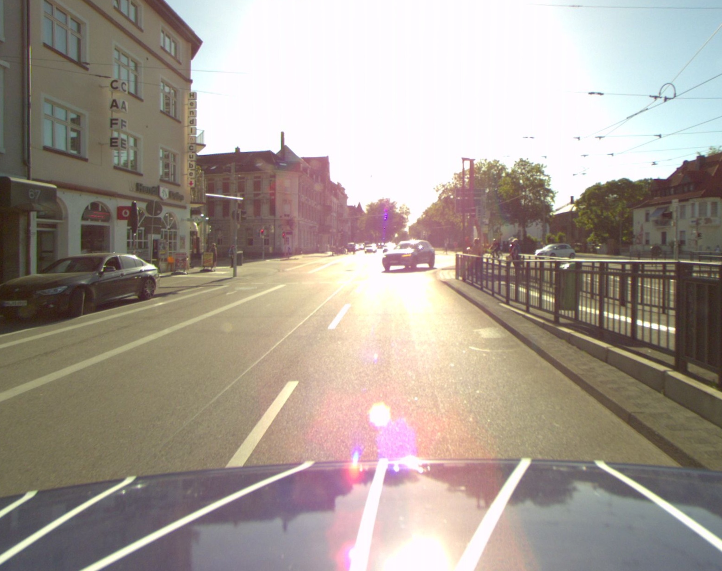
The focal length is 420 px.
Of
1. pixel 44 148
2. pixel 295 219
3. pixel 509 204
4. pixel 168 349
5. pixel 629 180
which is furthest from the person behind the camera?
pixel 509 204

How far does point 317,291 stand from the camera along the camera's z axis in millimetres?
15178

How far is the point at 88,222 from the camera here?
67.7ft

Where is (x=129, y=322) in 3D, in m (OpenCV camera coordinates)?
(-5.28, 0.80, 10.16)

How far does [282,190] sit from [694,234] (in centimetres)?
5235

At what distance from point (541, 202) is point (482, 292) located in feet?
226

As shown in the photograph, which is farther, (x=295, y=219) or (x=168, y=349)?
(x=295, y=219)

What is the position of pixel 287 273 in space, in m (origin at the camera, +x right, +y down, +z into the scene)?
(-3.97, -0.73, 23.73)

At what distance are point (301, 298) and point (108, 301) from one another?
5.03 meters

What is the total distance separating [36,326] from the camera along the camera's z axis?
32.8 feet

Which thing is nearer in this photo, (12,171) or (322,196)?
(12,171)

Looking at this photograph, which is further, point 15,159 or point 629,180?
point 629,180

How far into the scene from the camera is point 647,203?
57216 millimetres

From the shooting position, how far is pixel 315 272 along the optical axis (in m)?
24.4

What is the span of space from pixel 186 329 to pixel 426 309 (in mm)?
5395

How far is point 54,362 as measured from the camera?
6822mm

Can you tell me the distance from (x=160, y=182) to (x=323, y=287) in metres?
13.1

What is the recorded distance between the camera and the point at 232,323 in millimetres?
9471

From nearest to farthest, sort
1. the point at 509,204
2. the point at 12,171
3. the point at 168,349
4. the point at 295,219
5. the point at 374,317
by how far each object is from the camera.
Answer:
the point at 168,349, the point at 374,317, the point at 12,171, the point at 295,219, the point at 509,204

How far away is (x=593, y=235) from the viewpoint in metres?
72.6

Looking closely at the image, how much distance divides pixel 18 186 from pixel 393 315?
493 inches

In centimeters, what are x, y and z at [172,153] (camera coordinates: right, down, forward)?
(-1092, -774, 2473)

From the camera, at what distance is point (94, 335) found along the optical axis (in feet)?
28.6
